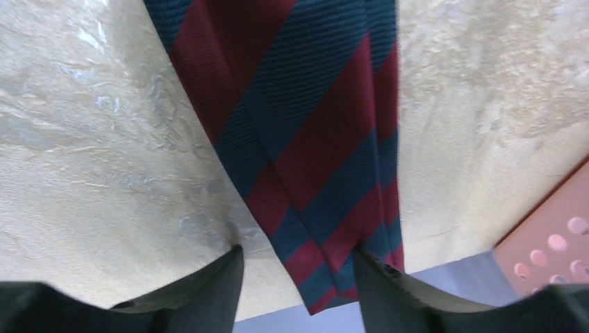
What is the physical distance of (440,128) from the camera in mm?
119

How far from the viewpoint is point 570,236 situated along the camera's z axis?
154mm

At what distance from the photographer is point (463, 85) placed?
0.107 meters

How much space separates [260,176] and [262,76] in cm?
3.8

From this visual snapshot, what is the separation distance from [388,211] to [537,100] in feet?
0.244

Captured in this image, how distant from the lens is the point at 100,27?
7.3 centimetres

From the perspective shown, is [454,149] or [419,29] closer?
[419,29]

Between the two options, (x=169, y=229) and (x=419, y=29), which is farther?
(x=169, y=229)

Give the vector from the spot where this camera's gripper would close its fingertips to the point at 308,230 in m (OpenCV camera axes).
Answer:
(0.006, -0.010, -0.018)

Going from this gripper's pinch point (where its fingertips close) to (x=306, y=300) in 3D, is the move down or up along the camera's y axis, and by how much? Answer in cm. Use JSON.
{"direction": "down", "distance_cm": 3.7}

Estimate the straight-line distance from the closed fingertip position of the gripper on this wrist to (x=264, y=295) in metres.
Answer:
0.066

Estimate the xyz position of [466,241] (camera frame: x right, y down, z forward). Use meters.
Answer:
(0.107, 0.046, 0.193)

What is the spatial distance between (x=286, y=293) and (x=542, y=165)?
0.530 ft

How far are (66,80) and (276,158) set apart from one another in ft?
0.204

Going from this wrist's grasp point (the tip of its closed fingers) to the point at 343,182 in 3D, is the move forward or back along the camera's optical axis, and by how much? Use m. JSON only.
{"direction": "back", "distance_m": 0.035}

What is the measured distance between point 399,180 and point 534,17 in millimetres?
74

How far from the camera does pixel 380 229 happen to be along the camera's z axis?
5.17 inches

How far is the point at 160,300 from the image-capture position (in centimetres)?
6.8

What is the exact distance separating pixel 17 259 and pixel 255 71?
132 millimetres

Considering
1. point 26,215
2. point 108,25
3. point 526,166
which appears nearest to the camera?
point 108,25

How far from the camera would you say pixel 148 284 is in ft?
0.514

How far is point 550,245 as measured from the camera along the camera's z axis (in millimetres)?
164

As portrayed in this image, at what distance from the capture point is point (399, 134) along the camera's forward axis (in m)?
0.114

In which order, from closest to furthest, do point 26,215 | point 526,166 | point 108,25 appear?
point 108,25 < point 26,215 < point 526,166

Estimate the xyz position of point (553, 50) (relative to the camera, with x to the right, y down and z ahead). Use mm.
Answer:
(88, -42, 103)

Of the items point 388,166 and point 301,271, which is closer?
point 388,166

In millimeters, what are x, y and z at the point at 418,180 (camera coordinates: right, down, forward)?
(55, 5, 139)
